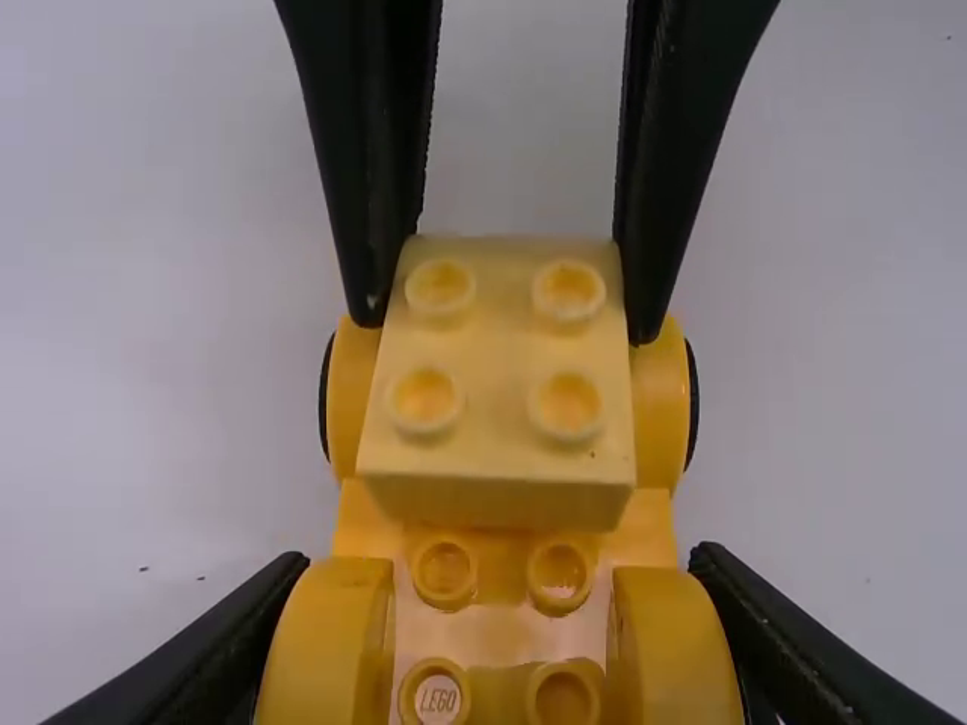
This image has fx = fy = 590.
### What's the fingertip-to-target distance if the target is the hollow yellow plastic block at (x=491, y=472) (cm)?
3.1 cm

